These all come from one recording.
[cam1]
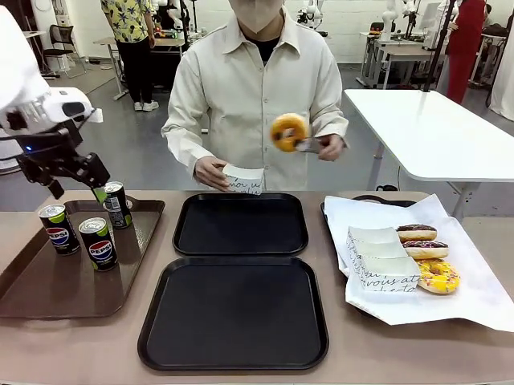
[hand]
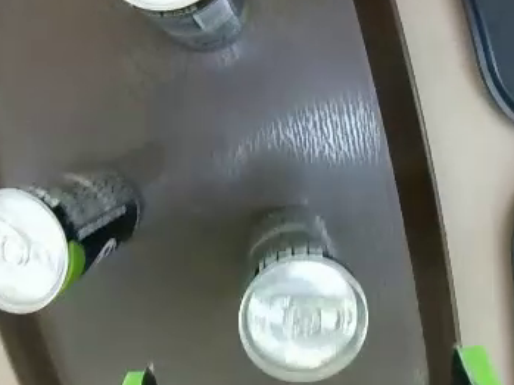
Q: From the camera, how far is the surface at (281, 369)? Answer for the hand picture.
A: around 0.210 m
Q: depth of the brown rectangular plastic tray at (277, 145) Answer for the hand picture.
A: around 0.316 m
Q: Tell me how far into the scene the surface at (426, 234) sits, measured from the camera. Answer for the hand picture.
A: around 0.318 m
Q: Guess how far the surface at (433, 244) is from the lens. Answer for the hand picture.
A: around 0.318 m
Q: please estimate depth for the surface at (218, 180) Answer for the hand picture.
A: around 0.319 m
